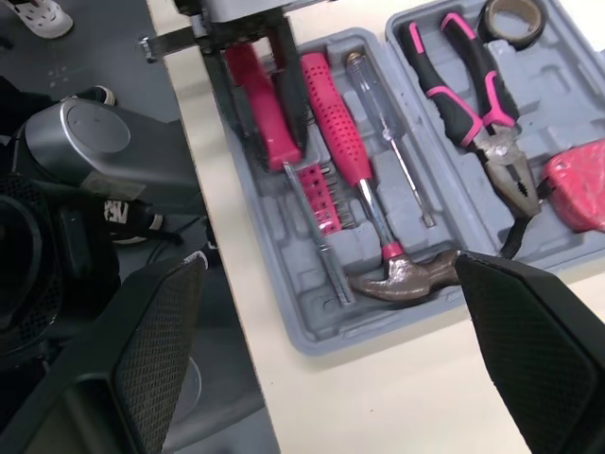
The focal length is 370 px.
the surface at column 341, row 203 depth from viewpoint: 232 mm
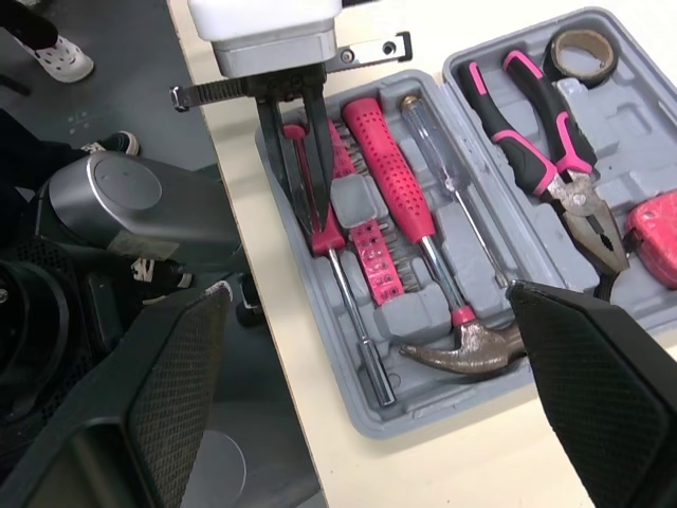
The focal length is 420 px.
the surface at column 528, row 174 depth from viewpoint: 236 mm
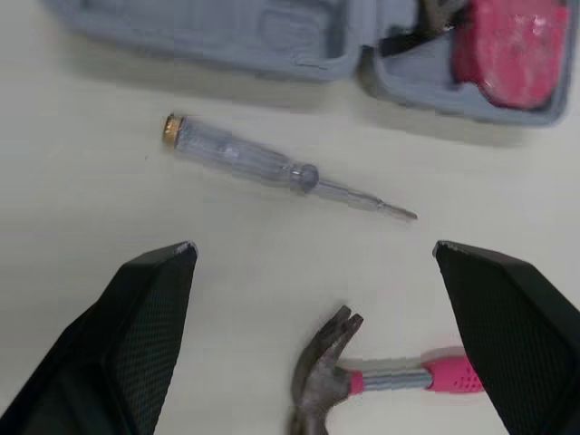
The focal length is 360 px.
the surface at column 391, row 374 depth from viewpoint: 186 mm
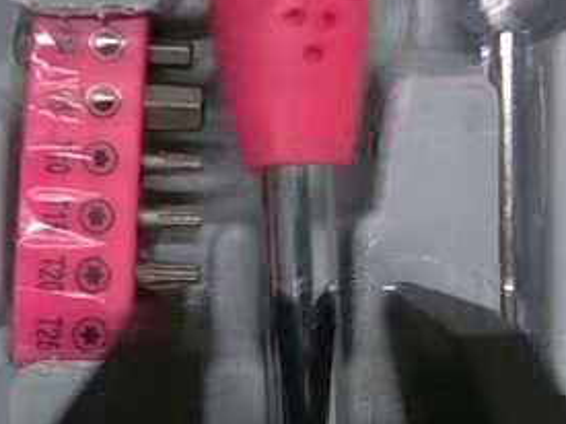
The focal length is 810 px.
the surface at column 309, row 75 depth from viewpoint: 105 mm
